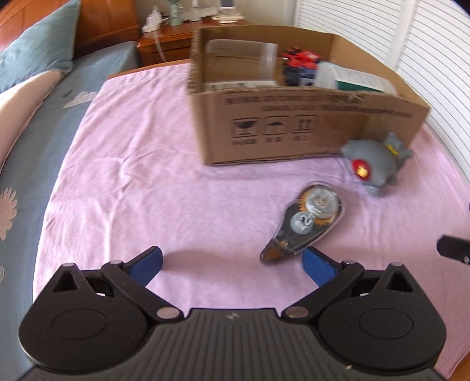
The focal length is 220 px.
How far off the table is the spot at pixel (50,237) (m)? 0.000 m
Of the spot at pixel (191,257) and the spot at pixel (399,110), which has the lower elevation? the spot at pixel (191,257)
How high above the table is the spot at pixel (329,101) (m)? 0.067 m
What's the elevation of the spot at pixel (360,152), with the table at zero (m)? 0.035 m
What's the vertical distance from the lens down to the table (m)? 0.152 m
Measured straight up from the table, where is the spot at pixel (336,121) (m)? 0.047 m
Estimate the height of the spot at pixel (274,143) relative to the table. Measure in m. 0.023 m
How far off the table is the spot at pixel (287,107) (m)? 0.061 m
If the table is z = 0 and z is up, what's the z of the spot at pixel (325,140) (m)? 0.025 m
